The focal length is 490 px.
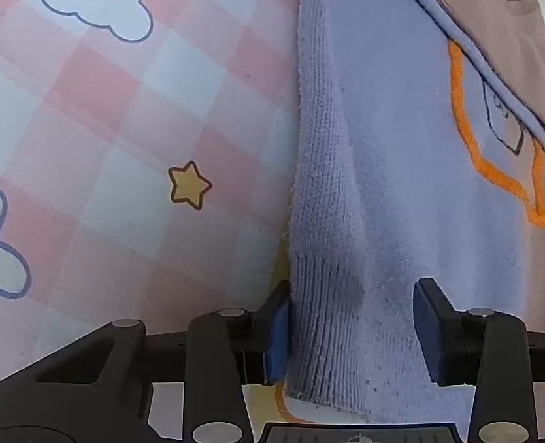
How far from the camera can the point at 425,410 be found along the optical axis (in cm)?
18.3

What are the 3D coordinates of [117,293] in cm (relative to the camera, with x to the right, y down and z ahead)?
(-4.5, 2.1, 13.5)

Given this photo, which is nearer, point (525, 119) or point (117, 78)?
point (117, 78)

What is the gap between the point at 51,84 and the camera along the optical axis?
13.4cm

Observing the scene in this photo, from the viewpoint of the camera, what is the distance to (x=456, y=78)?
287 millimetres

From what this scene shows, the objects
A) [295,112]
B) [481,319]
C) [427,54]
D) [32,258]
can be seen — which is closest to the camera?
[481,319]

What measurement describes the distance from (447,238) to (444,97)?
9.3 cm

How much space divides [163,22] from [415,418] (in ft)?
0.587

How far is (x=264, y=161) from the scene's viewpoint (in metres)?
0.181

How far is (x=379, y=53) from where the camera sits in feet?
0.779

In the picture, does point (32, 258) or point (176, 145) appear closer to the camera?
point (32, 258)

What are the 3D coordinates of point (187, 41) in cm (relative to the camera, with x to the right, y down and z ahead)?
(-3.3, -6.5, 17.0)

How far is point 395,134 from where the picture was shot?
8.95 inches

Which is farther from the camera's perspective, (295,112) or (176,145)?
(295,112)

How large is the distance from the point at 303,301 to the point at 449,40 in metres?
0.232

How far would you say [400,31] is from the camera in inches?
10.14

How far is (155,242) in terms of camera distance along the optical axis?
147 millimetres

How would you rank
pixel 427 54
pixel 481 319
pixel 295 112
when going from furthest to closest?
pixel 427 54
pixel 295 112
pixel 481 319

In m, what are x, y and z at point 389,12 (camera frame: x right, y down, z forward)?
(0.064, -0.119, 0.254)

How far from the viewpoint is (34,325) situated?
0.118 m

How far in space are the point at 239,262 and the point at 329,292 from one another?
0.032m

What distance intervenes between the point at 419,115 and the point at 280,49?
9.0 centimetres
